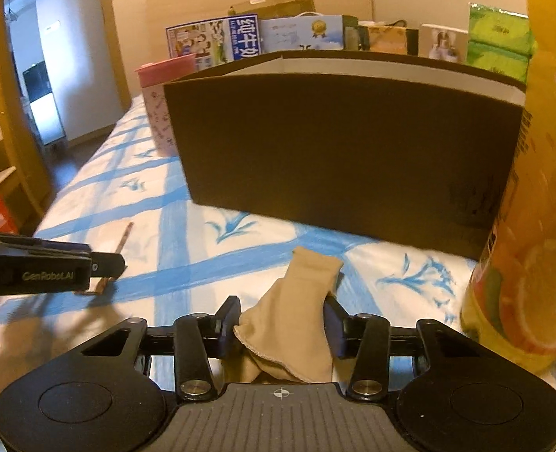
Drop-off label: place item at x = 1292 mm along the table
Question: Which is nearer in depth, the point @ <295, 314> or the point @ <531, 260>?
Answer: point @ <531, 260>

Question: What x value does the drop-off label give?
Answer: 1292 mm

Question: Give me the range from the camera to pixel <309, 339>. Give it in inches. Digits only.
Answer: 5.0

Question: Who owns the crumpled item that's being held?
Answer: I can't tell who owns it from a photo.

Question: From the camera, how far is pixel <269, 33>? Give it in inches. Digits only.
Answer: 30.4

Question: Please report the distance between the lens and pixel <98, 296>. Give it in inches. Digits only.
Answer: 7.4

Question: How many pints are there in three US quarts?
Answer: Six pints

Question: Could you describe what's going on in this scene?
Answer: A black gripper is closed around a crumpled beige cloth-like item above a table with a blue and white patterned covering. Behind it stands a big dark brown open box, with a yellow object at the right edge. Several colourful items sit in the blurry background.

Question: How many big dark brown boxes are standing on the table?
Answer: Just one

